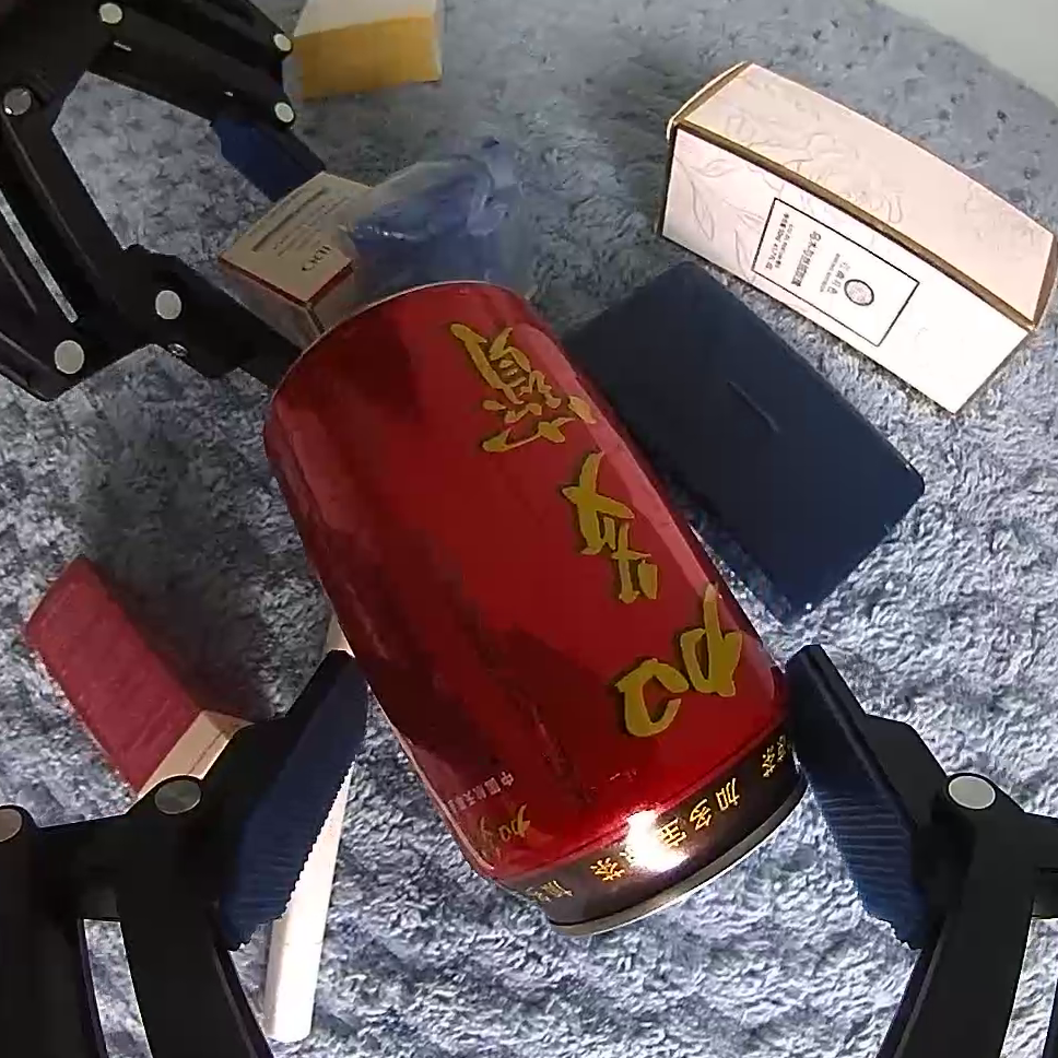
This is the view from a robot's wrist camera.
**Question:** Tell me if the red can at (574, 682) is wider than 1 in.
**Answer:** yep

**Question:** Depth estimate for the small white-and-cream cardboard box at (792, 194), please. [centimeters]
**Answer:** 15.6 cm

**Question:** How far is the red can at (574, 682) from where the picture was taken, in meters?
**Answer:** 0.088 m

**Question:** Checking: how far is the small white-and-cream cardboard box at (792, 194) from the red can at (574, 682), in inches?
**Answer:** 5.3 in

